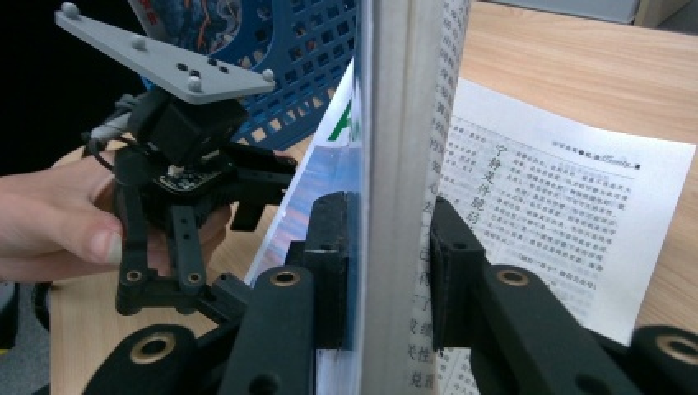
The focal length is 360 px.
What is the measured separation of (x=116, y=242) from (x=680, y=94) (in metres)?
0.408

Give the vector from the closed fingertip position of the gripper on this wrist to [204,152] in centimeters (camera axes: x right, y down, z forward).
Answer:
(-8.6, -3.1, 8.0)

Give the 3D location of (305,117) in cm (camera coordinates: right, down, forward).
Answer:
(-4.4, -8.1, 36.7)

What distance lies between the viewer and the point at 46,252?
0.687 ft

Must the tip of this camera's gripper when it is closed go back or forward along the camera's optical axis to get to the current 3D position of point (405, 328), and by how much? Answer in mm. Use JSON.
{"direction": "back", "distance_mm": 49}

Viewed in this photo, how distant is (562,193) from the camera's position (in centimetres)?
25.0

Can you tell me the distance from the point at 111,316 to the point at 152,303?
0.527 feet

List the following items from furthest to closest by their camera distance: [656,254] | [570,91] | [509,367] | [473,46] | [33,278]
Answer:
[473,46] → [570,91] → [33,278] → [656,254] → [509,367]

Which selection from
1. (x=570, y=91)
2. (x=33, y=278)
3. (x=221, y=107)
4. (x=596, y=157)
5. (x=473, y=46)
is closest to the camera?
(x=221, y=107)

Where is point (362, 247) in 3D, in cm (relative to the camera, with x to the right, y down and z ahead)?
(0.2, 0.9, 6.1)

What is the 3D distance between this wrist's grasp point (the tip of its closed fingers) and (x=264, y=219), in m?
0.216

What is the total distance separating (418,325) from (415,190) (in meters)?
0.031

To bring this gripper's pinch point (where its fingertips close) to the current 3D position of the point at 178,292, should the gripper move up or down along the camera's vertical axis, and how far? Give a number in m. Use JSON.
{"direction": "down", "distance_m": 0.037}

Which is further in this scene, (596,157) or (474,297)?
(596,157)

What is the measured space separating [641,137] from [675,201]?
64 millimetres

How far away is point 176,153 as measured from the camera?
172 mm

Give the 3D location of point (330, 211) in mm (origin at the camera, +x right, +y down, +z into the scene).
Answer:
(-5, 4, 96)

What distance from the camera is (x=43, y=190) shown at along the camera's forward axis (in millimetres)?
199

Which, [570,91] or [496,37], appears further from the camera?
[496,37]

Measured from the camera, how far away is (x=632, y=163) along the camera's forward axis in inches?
9.94

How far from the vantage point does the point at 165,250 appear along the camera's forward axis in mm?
196

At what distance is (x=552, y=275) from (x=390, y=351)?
0.625ft

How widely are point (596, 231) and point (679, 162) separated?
0.280 feet

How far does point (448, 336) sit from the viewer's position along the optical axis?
7.6 cm

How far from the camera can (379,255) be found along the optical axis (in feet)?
0.199

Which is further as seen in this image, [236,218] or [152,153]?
[236,218]

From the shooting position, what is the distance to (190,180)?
7.29 inches
